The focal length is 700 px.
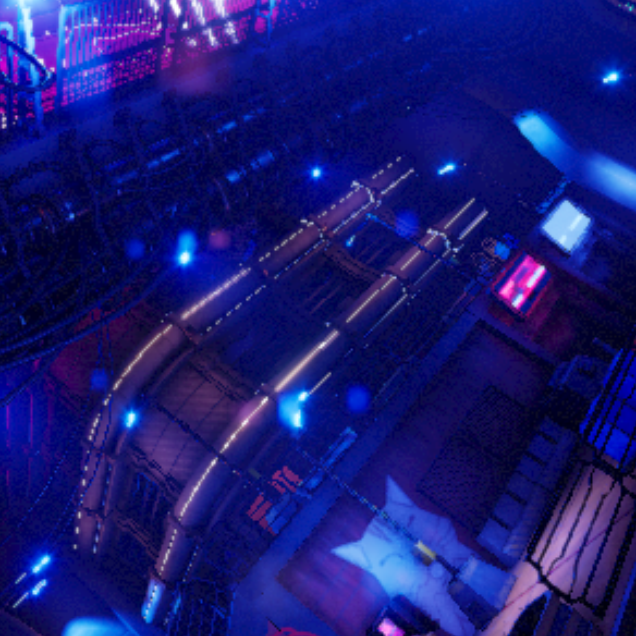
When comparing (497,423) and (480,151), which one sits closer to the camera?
(497,423)

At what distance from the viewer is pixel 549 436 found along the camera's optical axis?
2064 centimetres

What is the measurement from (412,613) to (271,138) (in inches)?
483

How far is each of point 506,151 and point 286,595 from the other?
95.3 feet

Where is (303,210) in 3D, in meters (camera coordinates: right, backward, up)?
(-0.92, -36.34, 5.61)

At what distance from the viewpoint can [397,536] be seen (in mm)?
17417

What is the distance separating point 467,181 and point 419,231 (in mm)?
4857

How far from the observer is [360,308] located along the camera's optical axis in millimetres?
30483

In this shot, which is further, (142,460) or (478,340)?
(142,460)

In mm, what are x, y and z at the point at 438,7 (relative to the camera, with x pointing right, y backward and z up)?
(4456, -27450, 11906)

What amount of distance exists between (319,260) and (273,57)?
15.5 m

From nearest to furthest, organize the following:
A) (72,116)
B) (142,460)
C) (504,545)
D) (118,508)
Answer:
(72,116) < (504,545) < (142,460) < (118,508)

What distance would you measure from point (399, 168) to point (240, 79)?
75.4 feet

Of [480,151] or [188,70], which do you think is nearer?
[188,70]

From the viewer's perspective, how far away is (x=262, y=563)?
15.5m

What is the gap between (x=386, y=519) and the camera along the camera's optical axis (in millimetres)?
16869

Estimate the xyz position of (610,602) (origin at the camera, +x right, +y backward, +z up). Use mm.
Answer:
(4132, -10698, -4093)

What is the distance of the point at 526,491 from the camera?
1898cm

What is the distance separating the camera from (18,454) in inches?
1225

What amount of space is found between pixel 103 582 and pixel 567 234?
84.6 feet

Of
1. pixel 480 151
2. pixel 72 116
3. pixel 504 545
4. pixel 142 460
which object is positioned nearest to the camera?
pixel 72 116

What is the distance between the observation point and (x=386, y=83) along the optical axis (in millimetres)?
23088

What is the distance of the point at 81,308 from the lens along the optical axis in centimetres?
1245
